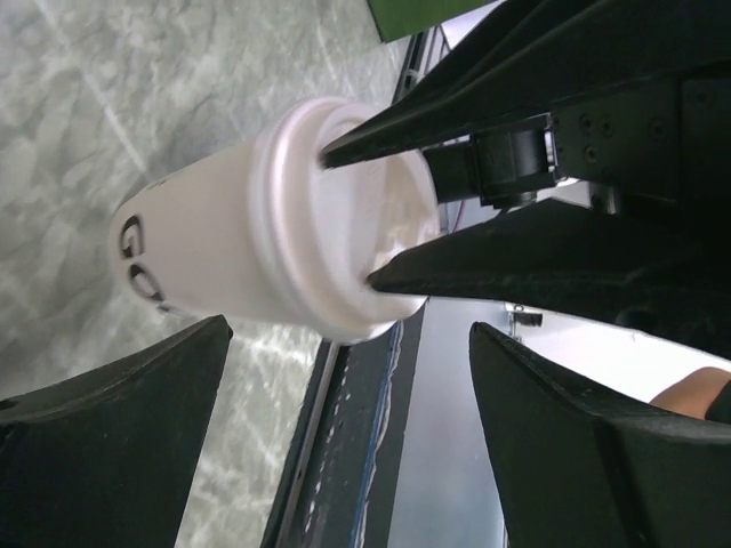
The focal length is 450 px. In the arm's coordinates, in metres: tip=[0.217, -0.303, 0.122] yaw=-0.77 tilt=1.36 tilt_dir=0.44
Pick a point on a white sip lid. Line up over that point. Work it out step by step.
White sip lid: pixel (340, 222)
Where the gripper would land: (346, 329)
Error right in the image ~ -0.016 m
Error up in the image ~ 0.032 m
Image right, in the arm's axes = (cos(yaw), sin(yaw)) = (cos(-0.77), sin(-0.77)) = (0.718, -0.696)
Image up, in the arm's axes = (-sin(yaw), cos(yaw)) = (0.696, 0.718)
Move = error right * image right + error up * image up = -0.016 * (0.718, -0.696) + 0.032 * (0.696, 0.718) = (0.011, 0.034) m
Goal = tip + move = (0.217, -0.303) + (0.011, 0.034) = (0.228, -0.269) m
Length of the move = sqrt(0.011**2 + 0.034**2) = 0.036 m
Lined up before the move (within 0.02 m)? 0.036 >= 0.02, so no
